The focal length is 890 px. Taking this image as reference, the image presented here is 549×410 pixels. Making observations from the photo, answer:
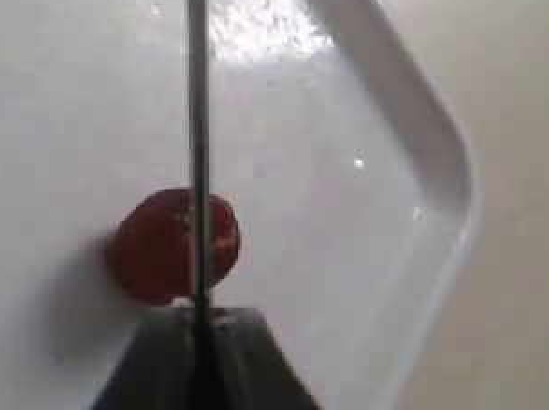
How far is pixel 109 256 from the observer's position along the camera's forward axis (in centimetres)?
19.8

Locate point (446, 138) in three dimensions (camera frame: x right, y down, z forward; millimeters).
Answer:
(55, -21, 292)

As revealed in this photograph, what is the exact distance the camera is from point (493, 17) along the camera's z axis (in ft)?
1.132

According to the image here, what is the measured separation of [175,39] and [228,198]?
4.3 cm

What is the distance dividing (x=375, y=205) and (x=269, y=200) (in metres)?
0.044

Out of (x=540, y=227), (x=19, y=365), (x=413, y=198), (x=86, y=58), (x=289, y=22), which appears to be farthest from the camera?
(x=540, y=227)

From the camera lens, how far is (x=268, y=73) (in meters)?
0.247

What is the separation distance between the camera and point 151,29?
0.721 ft

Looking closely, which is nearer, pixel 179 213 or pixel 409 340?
pixel 179 213

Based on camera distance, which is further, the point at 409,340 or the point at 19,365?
the point at 409,340

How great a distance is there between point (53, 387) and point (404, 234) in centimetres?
12.9

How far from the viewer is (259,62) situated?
24.6 centimetres

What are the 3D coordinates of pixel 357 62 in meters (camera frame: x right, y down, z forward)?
(0.025, -0.044, 0.276)

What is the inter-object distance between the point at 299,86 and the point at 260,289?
0.061m

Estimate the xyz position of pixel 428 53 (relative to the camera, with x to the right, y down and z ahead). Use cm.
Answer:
(5.2, -5.2, 31.0)

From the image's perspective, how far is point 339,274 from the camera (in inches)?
10.04

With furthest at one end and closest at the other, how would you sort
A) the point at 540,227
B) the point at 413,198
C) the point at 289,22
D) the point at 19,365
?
the point at 540,227 → the point at 413,198 → the point at 289,22 → the point at 19,365

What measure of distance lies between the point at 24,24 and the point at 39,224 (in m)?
0.045

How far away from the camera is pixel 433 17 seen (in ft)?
1.036

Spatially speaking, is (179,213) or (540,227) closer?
(179,213)

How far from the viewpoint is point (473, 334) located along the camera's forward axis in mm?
299

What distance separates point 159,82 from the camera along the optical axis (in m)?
0.219

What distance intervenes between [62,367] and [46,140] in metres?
0.049
